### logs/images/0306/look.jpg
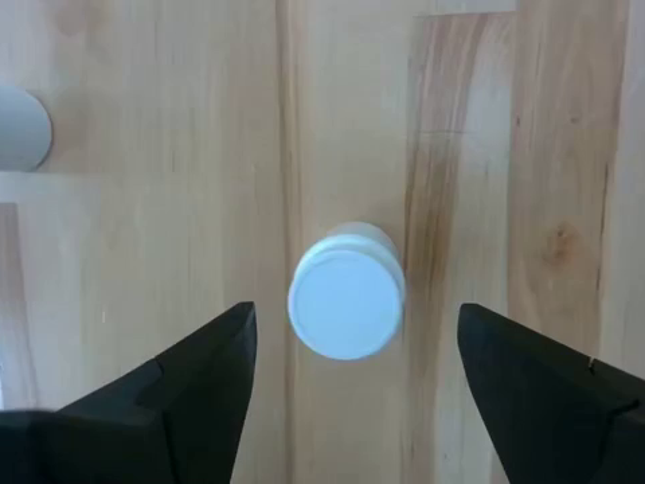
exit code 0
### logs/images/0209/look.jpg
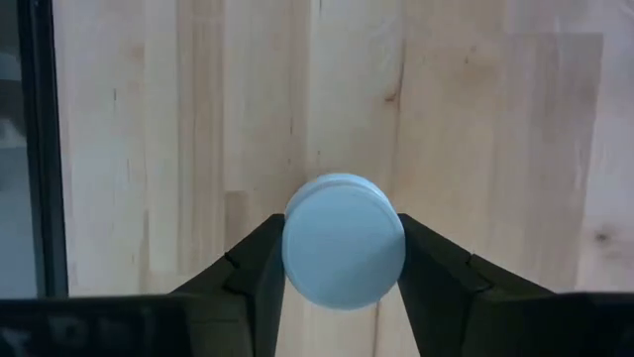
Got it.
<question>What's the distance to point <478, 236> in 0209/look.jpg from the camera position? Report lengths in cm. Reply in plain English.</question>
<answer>The z-distance from the camera to point <478, 236> in 0209/look.jpg is 15.8 centimetres.</answer>
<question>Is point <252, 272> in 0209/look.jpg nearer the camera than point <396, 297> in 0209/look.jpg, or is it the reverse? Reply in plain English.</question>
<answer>Looking at point <252, 272> in 0209/look.jpg and point <396, 297> in 0209/look.jpg, the camera sits closer to point <252, 272> in 0209/look.jpg.</answer>
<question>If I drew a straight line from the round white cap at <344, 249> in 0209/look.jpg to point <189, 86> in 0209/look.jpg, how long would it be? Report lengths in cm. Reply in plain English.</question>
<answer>Measured point to point, the round white cap at <344, 249> in 0209/look.jpg and point <189, 86> in 0209/look.jpg are 12.6 centimetres apart.</answer>
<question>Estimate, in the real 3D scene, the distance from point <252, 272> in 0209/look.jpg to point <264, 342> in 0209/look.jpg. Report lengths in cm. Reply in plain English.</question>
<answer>The segment joining point <252, 272> in 0209/look.jpg and point <264, 342> in 0209/look.jpg has a length of 2.1 centimetres.</answer>
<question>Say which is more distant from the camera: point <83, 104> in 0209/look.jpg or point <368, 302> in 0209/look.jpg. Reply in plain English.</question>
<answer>Of point <83, 104> in 0209/look.jpg and point <368, 302> in 0209/look.jpg, the one farther from the camera is point <83, 104> in 0209/look.jpg.</answer>
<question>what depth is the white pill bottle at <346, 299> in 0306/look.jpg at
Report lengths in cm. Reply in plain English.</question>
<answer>The z-distance from the camera to the white pill bottle at <346, 299> in 0306/look.jpg is 13.6 centimetres.</answer>
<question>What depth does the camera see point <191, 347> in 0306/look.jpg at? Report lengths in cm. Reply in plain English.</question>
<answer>Along the camera's viewing axis, point <191, 347> in 0306/look.jpg is 7.8 centimetres out.</answer>
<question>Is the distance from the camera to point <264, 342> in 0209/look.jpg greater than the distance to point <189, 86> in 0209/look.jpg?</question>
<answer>no</answer>
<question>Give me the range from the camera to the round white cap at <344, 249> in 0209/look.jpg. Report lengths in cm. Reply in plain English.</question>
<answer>Seen from the camera, the round white cap at <344, 249> in 0209/look.jpg lies at a depth of 8.9 centimetres.</answer>
